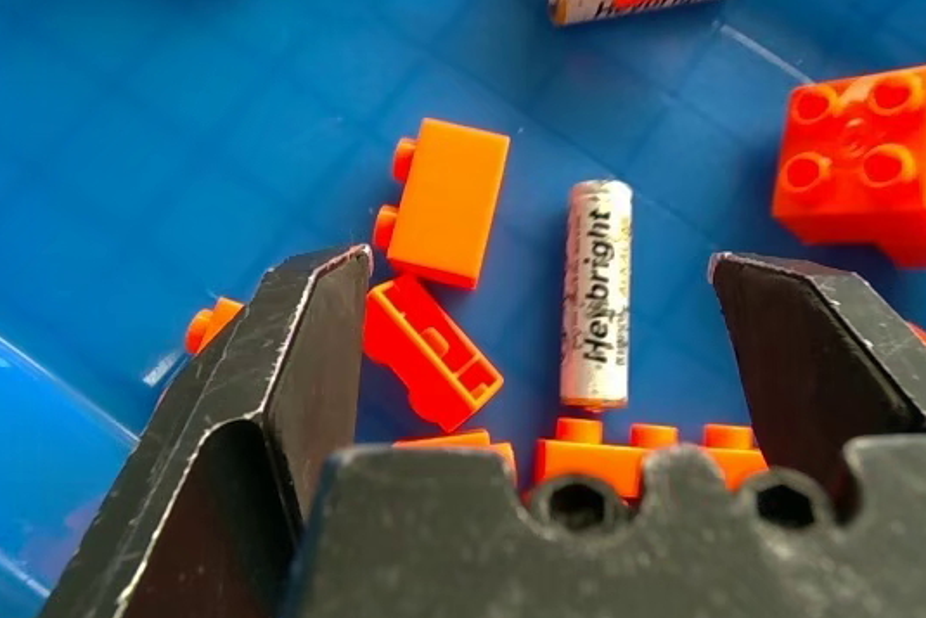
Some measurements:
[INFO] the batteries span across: 1.5 cm
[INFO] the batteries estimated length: 5.2 cm
